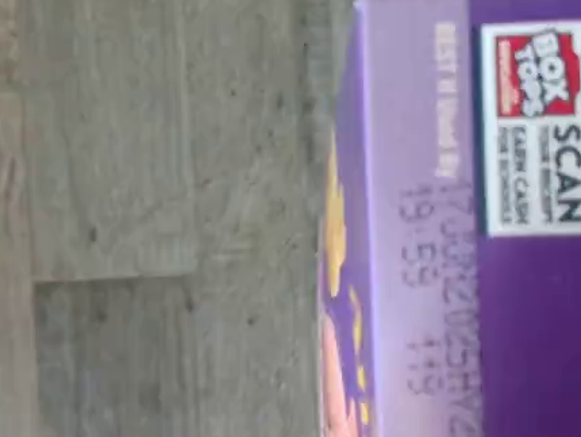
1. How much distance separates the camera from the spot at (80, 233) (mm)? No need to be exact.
Roughly 420 millimetres
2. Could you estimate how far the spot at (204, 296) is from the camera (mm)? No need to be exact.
Roughly 417 millimetres
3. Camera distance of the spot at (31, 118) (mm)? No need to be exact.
Roughly 425 millimetres
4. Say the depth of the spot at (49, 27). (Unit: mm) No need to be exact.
Roughly 427 millimetres
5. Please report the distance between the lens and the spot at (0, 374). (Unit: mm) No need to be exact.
Roughly 416 millimetres
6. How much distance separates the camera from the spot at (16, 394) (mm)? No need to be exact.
Roughly 415 millimetres
